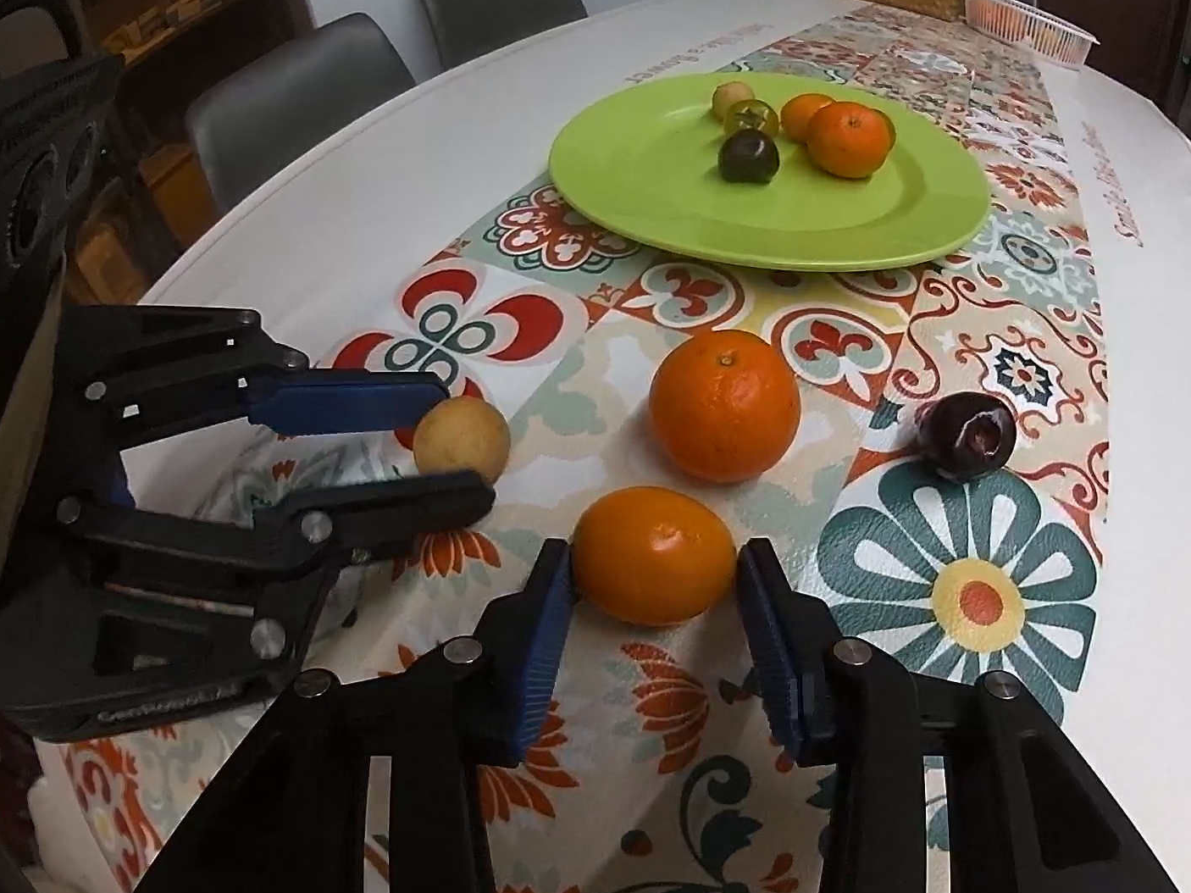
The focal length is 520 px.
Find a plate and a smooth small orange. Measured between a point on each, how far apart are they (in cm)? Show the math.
Plate: at (649, 201), depth ≈ 21.3 cm
Smooth small orange: at (653, 556), depth ≈ 10.3 cm
Difference across the image ≈ 12.0 cm
Depth difference = 21.3 − 10.3 = 11.0 cm
Distance = √(difference across the image² + depth difference²) = √(12.0² + 11.0²) = 16.3 cm
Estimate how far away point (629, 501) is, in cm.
11.4
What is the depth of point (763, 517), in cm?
13.6
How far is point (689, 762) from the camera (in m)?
0.100
